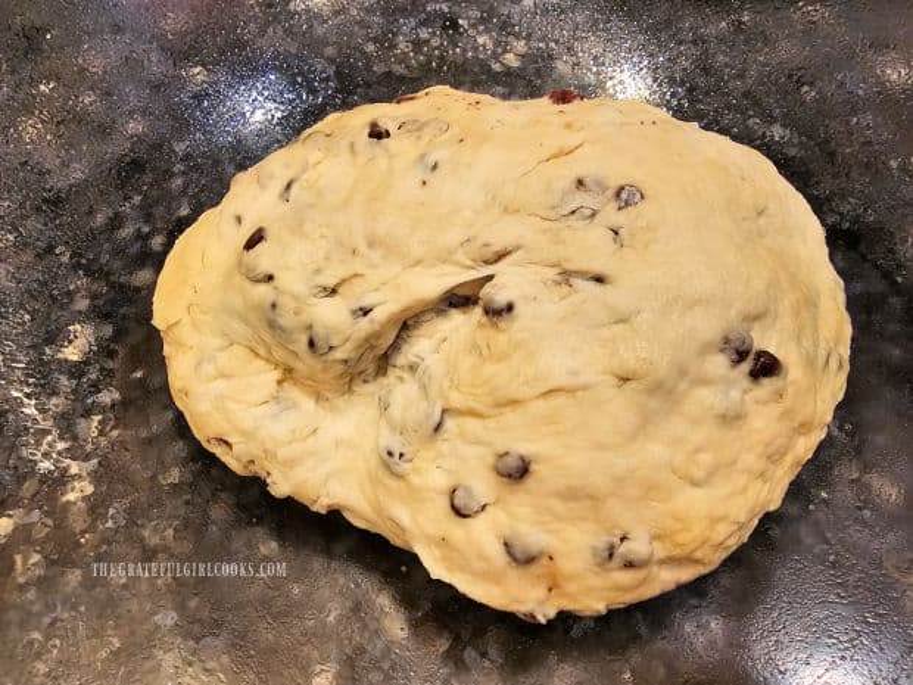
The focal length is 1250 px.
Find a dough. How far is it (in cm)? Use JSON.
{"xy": [514, 341], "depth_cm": 36.6}
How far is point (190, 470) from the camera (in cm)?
43.8
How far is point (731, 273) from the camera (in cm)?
36.8
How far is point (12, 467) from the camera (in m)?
0.43
